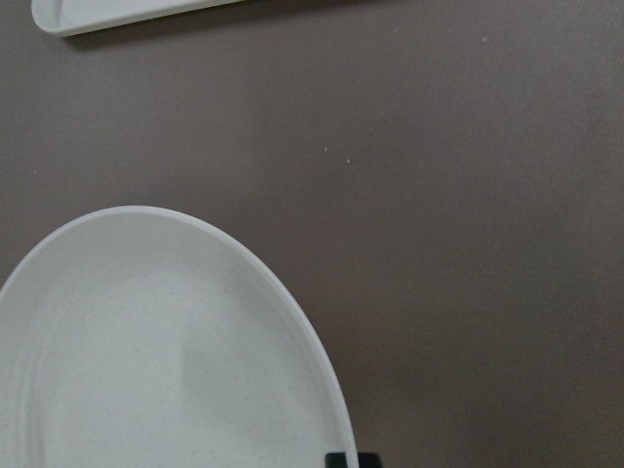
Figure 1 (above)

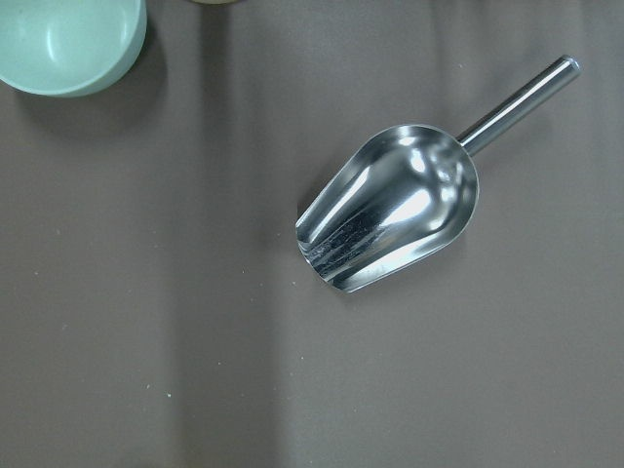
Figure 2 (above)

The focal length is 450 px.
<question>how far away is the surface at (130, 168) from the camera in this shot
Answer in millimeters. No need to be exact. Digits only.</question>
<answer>385</answer>
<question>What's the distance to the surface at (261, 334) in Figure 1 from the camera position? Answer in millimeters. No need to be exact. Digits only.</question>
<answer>196</answer>
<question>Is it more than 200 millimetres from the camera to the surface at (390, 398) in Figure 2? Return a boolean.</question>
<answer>True</answer>
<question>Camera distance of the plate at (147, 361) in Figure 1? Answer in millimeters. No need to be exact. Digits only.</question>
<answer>207</answer>
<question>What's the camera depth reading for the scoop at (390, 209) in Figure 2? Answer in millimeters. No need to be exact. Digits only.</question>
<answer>351</answer>
